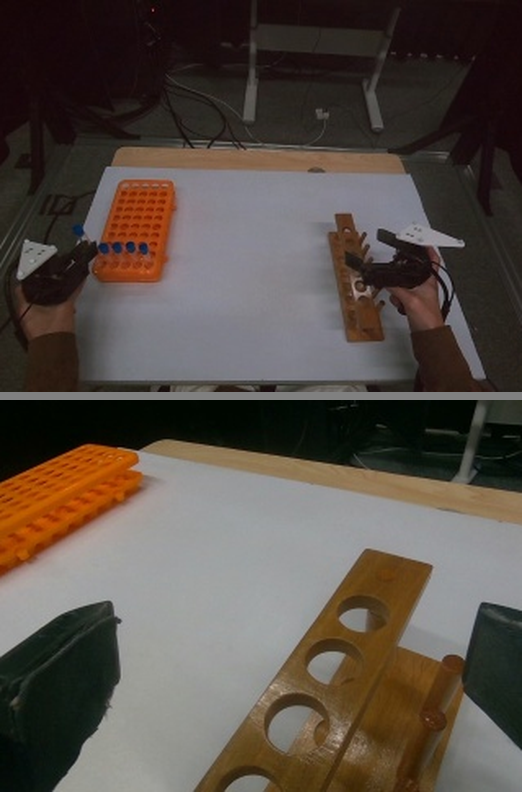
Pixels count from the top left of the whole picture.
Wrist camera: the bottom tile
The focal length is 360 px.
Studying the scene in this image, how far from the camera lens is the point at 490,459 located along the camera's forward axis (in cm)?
161.1

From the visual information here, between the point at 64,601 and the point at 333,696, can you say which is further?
the point at 64,601

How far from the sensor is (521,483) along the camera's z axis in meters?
1.47

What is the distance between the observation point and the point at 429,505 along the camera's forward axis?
0.40 metres

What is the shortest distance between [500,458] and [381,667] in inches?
74.64

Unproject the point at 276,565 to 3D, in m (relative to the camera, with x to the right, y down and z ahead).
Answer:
(0.014, -0.028, 0.325)

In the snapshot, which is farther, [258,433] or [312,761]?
[258,433]

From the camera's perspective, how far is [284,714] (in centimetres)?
21.9

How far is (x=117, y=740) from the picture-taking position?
220mm

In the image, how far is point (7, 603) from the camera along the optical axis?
338 mm

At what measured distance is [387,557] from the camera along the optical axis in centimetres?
18.2

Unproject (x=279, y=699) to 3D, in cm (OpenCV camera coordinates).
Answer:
(0.7, 3.9, 13.3)

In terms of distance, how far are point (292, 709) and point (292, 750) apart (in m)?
0.04

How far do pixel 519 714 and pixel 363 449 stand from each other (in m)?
2.07

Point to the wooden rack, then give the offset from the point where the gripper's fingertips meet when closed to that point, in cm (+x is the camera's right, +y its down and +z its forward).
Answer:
[333, 670], offset (4.2, 4.3, 12.4)

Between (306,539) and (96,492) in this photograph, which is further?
(96,492)

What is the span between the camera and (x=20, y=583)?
1.180 ft
